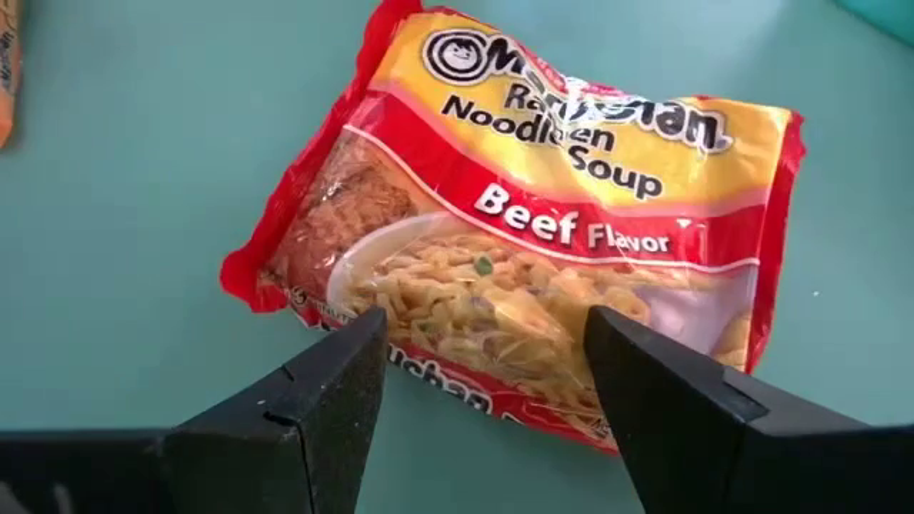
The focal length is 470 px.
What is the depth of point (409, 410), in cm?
13.3
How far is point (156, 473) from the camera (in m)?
0.035
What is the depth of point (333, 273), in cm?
12.1
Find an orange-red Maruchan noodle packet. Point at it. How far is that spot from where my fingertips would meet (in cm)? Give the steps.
Where the fingertips would meet: at (499, 337), depth ≈ 10.9 cm
Orange-red Maruchan noodle packet: at (503, 197), depth ≈ 12.4 cm
Forward = object depth - fingertip depth = 12.4 - 10.9 = 1.5 cm
Right of the fingertips ≈ 0.3 cm
Down from the fingertips ≈ -3.4 cm
Total distance = √(forward² + right² + down²) = √(1.5² + 0.3² + (-3.4)²) = 3.7 cm
